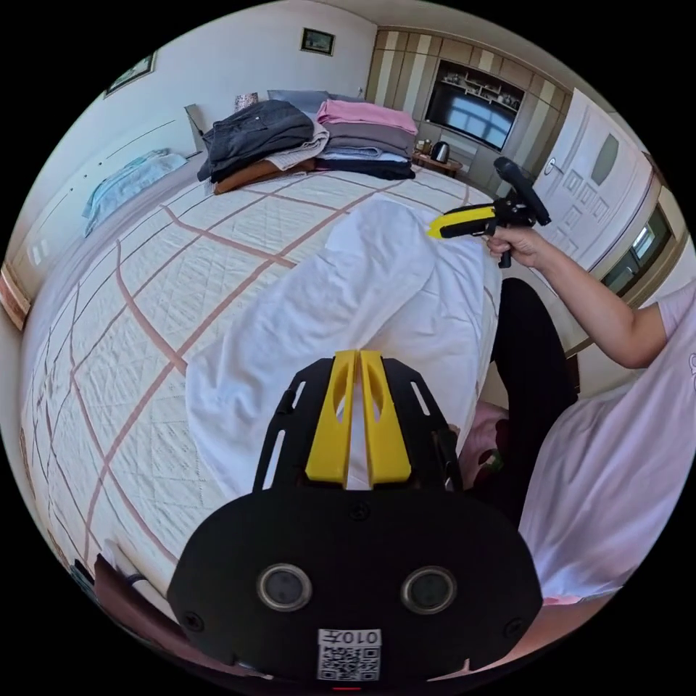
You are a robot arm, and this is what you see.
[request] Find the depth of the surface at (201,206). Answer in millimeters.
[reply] roughly 359 millimeters
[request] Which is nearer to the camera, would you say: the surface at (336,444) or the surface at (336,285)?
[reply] the surface at (336,444)
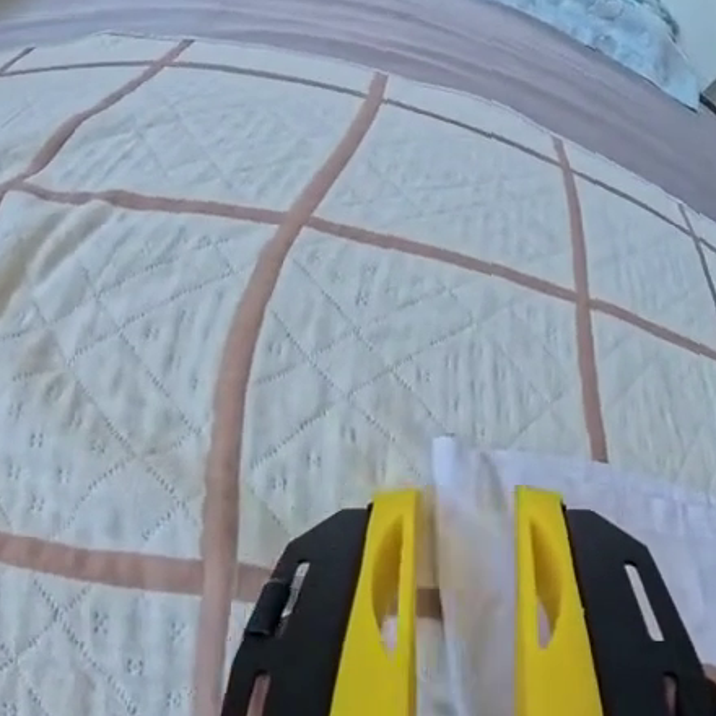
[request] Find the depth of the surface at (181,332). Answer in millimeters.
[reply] roughly 213 millimeters
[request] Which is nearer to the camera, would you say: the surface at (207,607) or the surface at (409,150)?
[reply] the surface at (207,607)
